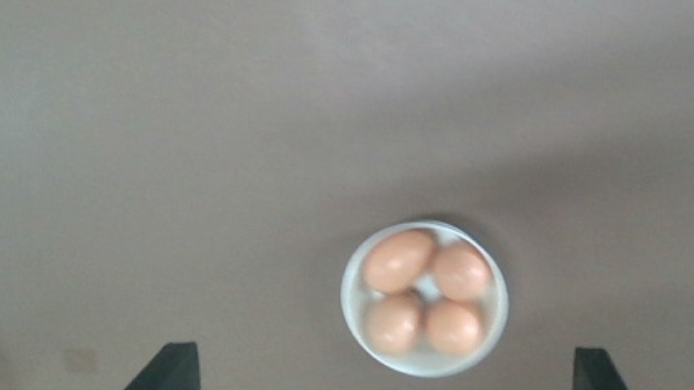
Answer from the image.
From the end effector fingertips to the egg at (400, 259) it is 0.307 m.
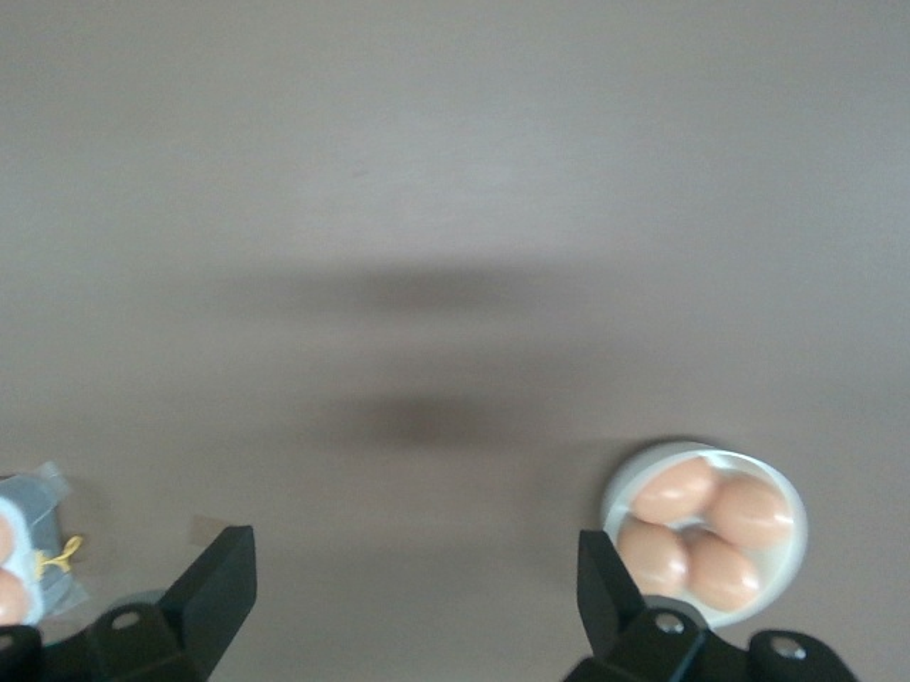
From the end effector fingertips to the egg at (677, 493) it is 0.219 m.
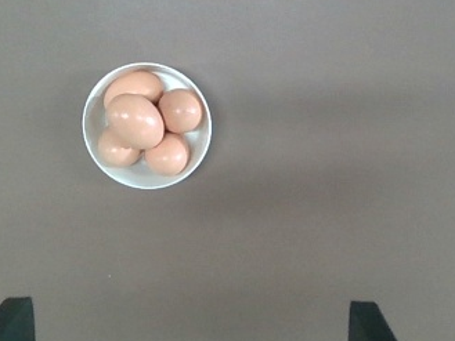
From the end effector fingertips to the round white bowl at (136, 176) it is 0.353 m.
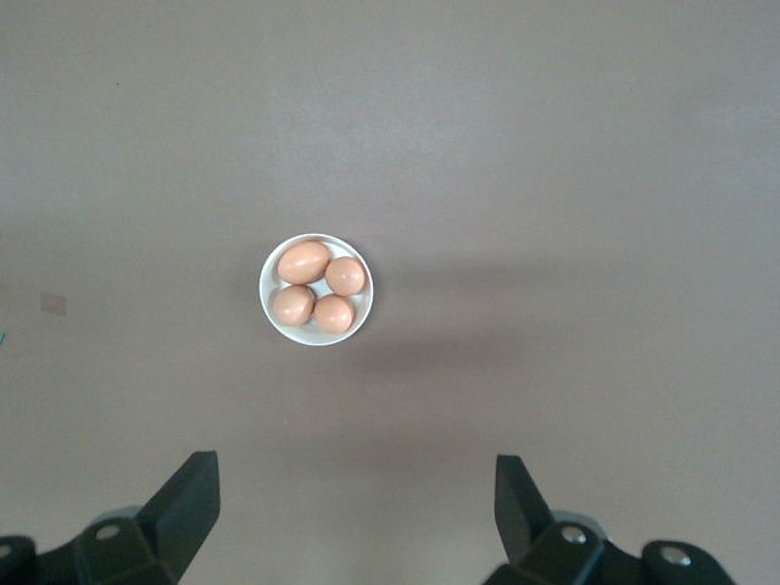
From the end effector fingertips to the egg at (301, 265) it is 0.350 m.
